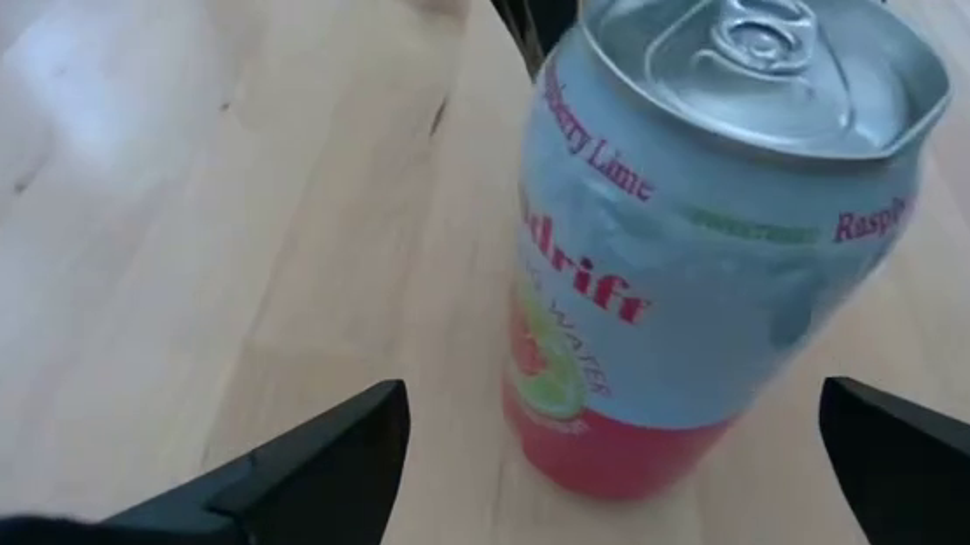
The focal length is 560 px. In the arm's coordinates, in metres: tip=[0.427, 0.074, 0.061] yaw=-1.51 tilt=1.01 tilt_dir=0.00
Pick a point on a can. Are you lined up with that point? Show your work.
Can: at (701, 245)
Spot straight below the gripper: (575, 505)
Offset right in the picture ≈ 0.008 m
Offset up in the picture ≈ 0.009 m
Picture right, in the arm's axes = (cos(yaw), sin(yaw)) = (cos(-1.51), sin(-1.51)) = (0.061, -0.998)
Picture up, in the arm's axes = (-sin(yaw), cos(yaw)) = (0.998, 0.061)
Move = offset right * picture right + offset up * picture up = 0.008 * (0.061, -0.998) + 0.009 * (0.998, 0.061) = (0.009, -0.007) m
Target = tip + move = (0.427, 0.074) + (0.009, -0.007) = (0.436, 0.067) m
Length of the move = sqrt(0.009^2 + (-0.007)^2) = 0.011 m
Lined up (within 0.02 m)? 0.011 < 0.02, so yes
